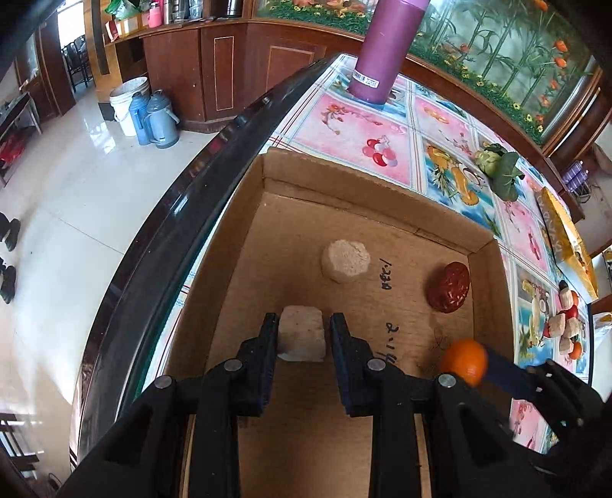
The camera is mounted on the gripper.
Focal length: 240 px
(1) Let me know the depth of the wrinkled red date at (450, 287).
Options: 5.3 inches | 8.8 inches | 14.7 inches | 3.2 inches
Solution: 5.3 inches
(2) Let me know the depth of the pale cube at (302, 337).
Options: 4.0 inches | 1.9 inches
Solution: 4.0 inches
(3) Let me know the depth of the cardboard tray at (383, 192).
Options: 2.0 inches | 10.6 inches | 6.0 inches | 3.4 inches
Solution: 6.0 inches
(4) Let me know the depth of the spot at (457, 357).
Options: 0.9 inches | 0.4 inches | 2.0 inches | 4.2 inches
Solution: 4.2 inches
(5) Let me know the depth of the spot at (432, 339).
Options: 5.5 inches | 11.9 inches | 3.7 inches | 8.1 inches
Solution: 5.5 inches
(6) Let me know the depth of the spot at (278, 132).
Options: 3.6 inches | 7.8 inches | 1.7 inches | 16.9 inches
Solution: 7.8 inches
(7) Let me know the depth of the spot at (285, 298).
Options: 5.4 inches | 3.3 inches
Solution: 5.4 inches
